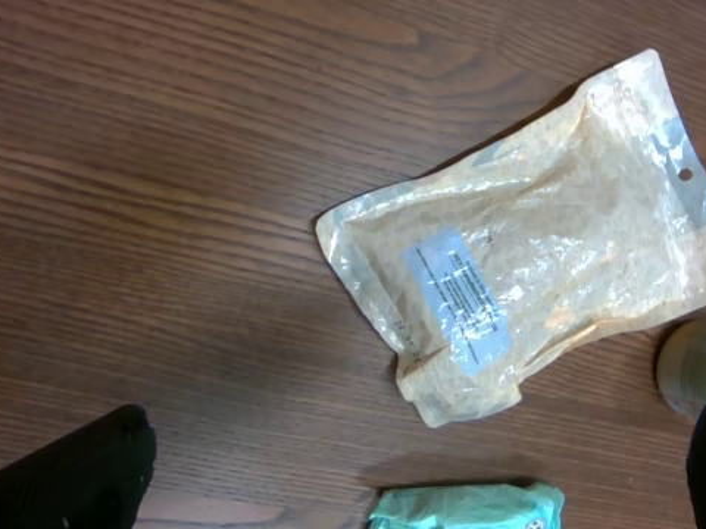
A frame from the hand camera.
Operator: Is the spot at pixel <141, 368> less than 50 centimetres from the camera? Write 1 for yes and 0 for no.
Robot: 1
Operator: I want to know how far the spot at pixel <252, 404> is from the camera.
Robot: Its depth is about 27.0 centimetres.
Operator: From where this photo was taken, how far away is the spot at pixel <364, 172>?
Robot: Roughly 27.2 centimetres.
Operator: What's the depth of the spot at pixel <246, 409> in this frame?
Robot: The depth is 27.0 centimetres.
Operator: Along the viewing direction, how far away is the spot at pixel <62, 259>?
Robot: Maybe 25.3 centimetres.
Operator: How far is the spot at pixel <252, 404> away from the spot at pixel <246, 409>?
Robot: Estimated: 0.4 centimetres.
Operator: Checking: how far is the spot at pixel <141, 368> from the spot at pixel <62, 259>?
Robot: My estimate is 6.8 centimetres.
